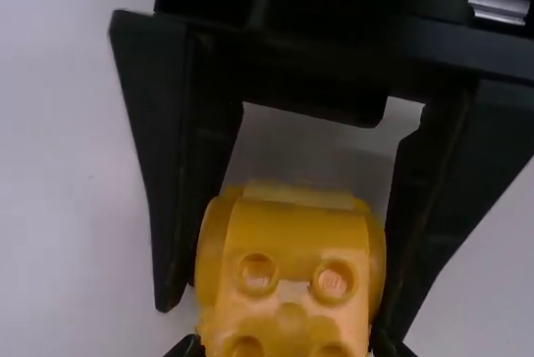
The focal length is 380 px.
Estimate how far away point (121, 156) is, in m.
0.151
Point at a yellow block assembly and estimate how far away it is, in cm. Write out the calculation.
Pixel: (291, 261)
Edges: (200, 317), (372, 317)
Size in pixels = 372 - 200 = 172 px
True size ≈ 4.1 cm
Depth = focal length × true size / size in pixels = 380 × 4.1 / 172 = 9.1 cm
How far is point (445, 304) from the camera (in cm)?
13.9
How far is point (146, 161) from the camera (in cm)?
9.9
